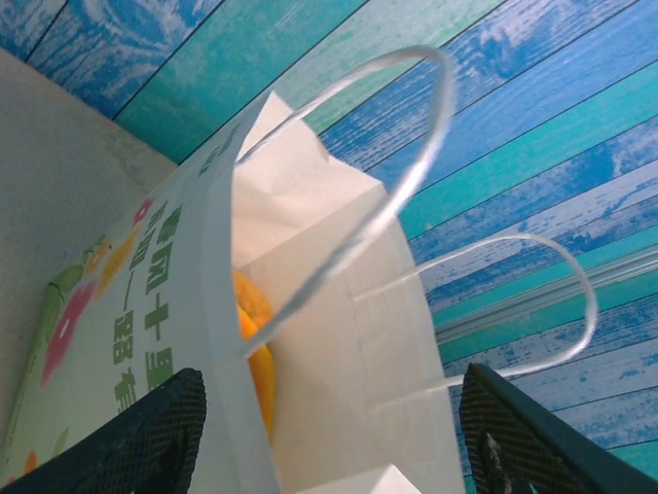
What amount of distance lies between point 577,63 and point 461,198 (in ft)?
0.787

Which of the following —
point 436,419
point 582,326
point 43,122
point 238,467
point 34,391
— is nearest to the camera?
point 238,467

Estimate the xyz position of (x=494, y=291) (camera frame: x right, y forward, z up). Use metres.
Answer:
(0.367, 0.901, -0.100)

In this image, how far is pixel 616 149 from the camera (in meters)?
0.601

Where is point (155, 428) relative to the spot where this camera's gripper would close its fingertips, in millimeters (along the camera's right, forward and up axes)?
(-32, -25, 1)

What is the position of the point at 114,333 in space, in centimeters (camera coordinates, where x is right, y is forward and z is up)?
(-10.0, 18.3, -4.0)

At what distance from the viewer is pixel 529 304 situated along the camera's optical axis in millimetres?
905

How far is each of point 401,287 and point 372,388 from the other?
65 millimetres

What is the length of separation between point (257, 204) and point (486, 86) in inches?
14.74

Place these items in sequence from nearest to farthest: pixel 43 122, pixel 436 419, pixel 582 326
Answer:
pixel 436 419
pixel 43 122
pixel 582 326

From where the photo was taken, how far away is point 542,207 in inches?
27.20

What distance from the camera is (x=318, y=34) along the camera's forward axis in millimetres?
433

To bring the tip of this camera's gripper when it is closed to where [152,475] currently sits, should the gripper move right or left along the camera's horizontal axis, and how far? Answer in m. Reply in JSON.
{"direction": "left", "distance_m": 0.034}

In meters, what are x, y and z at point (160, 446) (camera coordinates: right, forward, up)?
(-0.031, 0.073, -0.037)

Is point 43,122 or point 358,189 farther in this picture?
point 43,122

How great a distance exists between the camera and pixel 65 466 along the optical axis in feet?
0.181

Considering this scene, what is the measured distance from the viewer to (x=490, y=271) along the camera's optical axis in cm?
83.2

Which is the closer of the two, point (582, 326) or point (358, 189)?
point (358, 189)

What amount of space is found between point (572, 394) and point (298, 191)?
79.4cm

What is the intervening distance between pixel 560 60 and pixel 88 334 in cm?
56.0

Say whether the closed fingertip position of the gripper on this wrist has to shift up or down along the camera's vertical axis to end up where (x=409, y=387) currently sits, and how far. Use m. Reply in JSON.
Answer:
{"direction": "down", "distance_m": 0.046}

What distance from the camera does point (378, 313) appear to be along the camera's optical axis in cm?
26.1

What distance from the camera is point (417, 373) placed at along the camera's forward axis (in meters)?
0.228

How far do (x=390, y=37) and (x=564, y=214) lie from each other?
18.69 inches

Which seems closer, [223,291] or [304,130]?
[223,291]

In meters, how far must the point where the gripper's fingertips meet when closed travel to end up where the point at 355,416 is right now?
0.161

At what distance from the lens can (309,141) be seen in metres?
0.229
